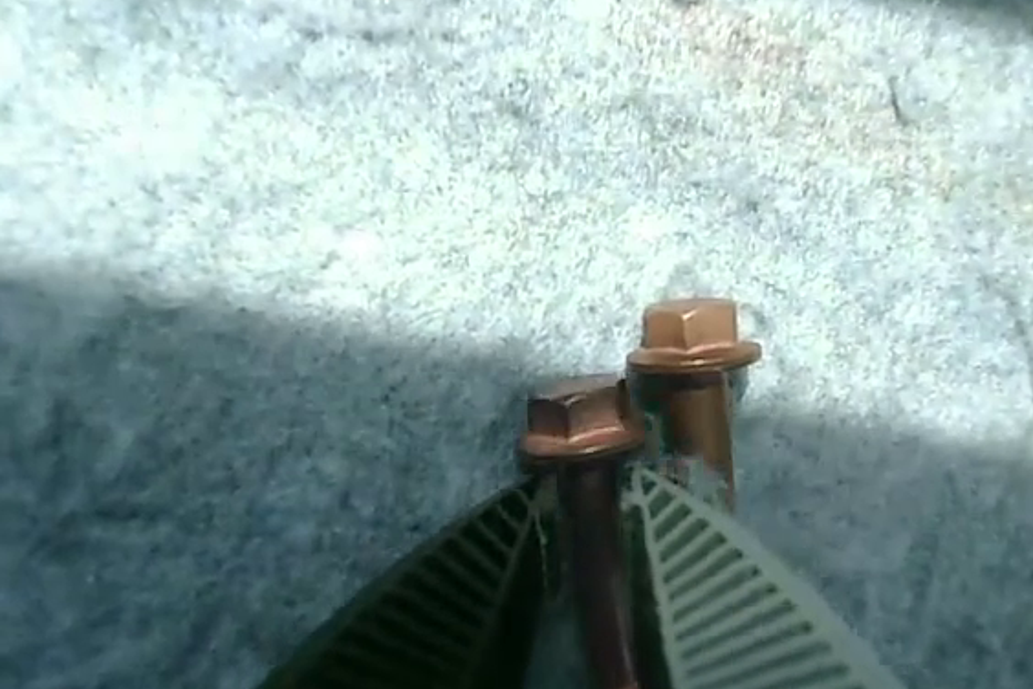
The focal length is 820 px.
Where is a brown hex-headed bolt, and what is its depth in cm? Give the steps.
Location: (689, 352)
Opposite edges: (673, 474), (705, 299)
Span in pixels = sqrt((705 - 673)**2 + (474 - 299)**2) = 178 px
Physical span ~ 2.6 cm
Depth = focal length * physical span / span in pixels = 820 * 2.6 / 178 = 12.0 cm
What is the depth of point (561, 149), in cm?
13.0
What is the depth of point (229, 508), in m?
0.120
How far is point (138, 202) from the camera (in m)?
0.117
